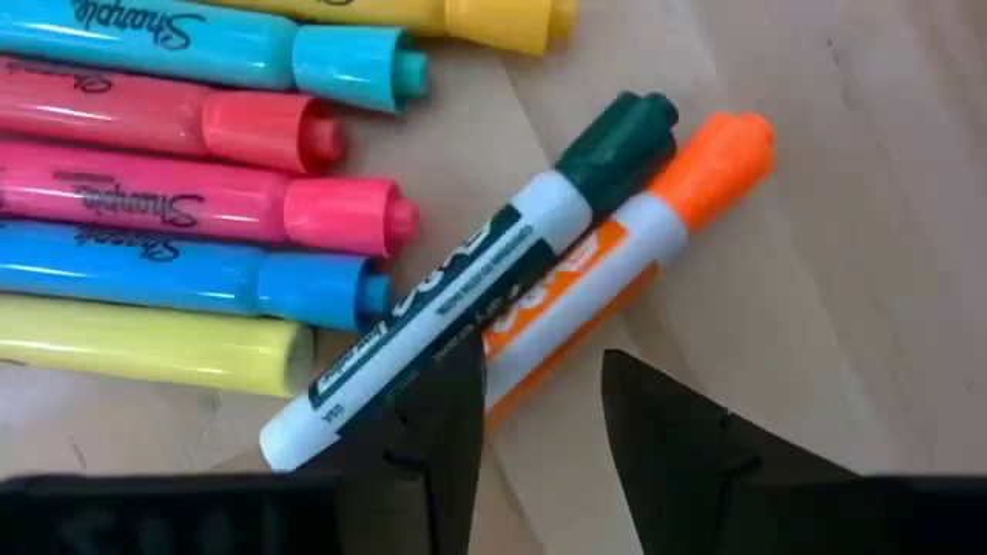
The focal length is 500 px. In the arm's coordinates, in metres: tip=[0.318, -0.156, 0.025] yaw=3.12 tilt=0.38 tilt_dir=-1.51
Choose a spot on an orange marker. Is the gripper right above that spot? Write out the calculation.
Orange marker: at (619, 278)
Going straight down, the gripper lands at: (543, 368)
Error right in the picture ≈ 0.017 m
Error up in the picture ≈ 0.020 m
Picture right, in the arm's axes = (cos(yaw), sin(yaw)) = (cos(3.12), sin(3.12)) = (-1.000, 0.022)
Picture up, in the arm's axes = (-sin(yaw), cos(yaw)) = (-0.022, -1.000)
Move = error right × picture right + error up × picture up = 0.017 × (-1.000, 0.022) + 0.020 × (-0.022, -1.000) = (-0.017, -0.020) m
New position = tip + move = (0.318, -0.156) + (-0.017, -0.020) = (0.301, -0.176) m
Distance to move = √((-0.017)² + (-0.020)²) = 0.026 m
Lined up (within 0.02 m)? 0.026 ≥ 0.02, so no
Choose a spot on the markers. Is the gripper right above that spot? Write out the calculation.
Markers: at (184, 201)
Going straight down, the gripper lands at: (543, 368)
Error right in the picture ≈ -0.081 m
Error up in the picture ≈ 0.038 m
Picture right, in the arm's axes = (cos(yaw), sin(yaw)) = (cos(3.12), sin(3.12)) = (-1.000, 0.022)
Picture up, in the arm's axes = (-sin(yaw), cos(yaw)) = (-0.022, -1.000)
Move = error right × picture right + error up × picture up = -0.081 × (-1.000, 0.022) + 0.038 × (-0.022, -1.000) = (0.080, -0.040) m
New position = tip + move = (0.318, -0.156) + (0.080, -0.040) = (0.398, -0.196) m
Distance to move = √(0.080² + (-0.040)²) = 0.089 m
Lined up (within 0.02 m)? 0.089 ≥ 0.02, so no
